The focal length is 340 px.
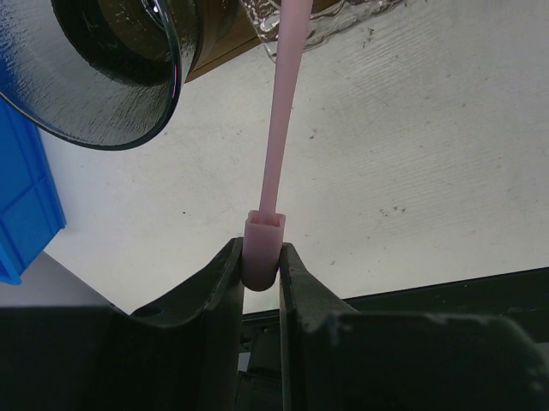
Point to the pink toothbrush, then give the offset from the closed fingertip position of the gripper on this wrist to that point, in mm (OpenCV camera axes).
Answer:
[279, 111], offset (7, -51, -32)

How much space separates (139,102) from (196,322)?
0.120 metres

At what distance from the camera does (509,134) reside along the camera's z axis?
240 millimetres

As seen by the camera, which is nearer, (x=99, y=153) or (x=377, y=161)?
(x=377, y=161)

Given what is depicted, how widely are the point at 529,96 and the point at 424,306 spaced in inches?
9.86

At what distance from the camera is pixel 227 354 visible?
0.290 feet

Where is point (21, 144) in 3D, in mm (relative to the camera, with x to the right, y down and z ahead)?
(-227, -59, 302)

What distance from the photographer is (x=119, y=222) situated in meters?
0.385

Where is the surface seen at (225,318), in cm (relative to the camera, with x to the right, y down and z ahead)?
(-1.2, 2.7, 8.4)

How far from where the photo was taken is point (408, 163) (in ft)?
0.885

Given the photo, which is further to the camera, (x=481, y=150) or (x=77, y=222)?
(x=77, y=222)

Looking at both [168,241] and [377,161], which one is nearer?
[377,161]

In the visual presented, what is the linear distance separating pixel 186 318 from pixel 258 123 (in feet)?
0.733

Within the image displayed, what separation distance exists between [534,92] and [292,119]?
0.163m

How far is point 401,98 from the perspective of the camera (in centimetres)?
23.7

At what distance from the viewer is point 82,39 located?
15.4cm

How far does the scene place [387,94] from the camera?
0.237 m

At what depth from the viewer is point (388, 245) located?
0.335 metres
